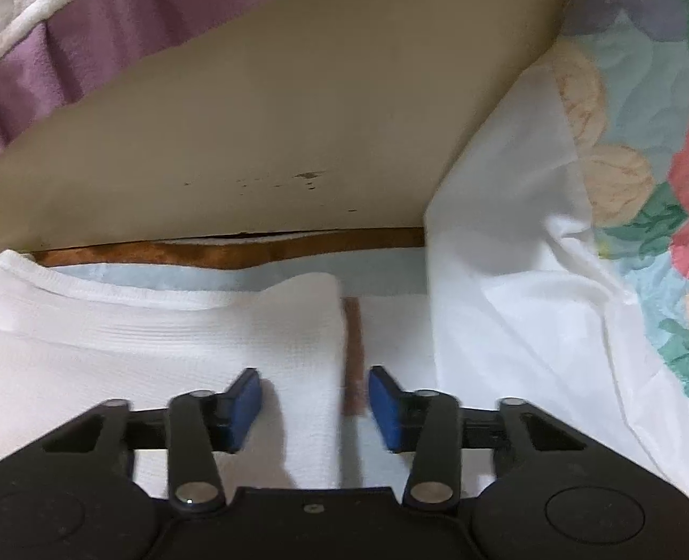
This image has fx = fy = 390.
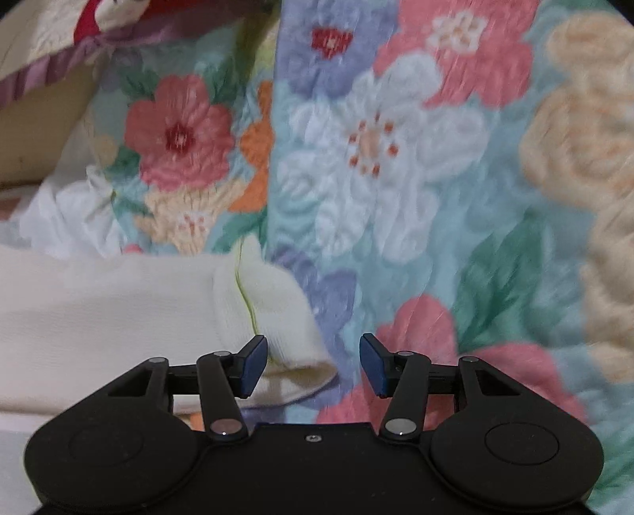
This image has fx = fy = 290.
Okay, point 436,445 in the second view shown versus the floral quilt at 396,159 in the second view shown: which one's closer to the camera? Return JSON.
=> {"answer": "point 436,445 in the second view shown"}
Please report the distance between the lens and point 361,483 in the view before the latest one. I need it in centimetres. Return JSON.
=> {"answer_cm": 14.3}
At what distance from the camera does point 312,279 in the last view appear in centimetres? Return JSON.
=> {"answer_cm": 24.0}
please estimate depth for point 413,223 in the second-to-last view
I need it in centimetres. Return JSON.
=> {"answer_cm": 23.9}
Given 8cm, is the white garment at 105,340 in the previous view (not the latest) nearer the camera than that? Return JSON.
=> {"answer": false}
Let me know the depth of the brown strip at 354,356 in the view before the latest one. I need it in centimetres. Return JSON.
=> {"answer_cm": 18.3}
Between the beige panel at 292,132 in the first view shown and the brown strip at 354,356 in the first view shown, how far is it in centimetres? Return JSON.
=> {"answer_cm": 11.2}
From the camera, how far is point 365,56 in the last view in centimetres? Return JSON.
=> {"answer_cm": 20.4}
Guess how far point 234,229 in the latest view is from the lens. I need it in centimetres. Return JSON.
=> {"answer_cm": 30.8}
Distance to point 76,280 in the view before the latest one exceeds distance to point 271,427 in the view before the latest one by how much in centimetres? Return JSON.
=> {"answer_cm": 6.1}
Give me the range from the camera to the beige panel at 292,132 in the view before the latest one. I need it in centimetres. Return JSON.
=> {"answer_cm": 18.5}
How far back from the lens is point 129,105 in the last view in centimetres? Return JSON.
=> {"answer_cm": 27.9}
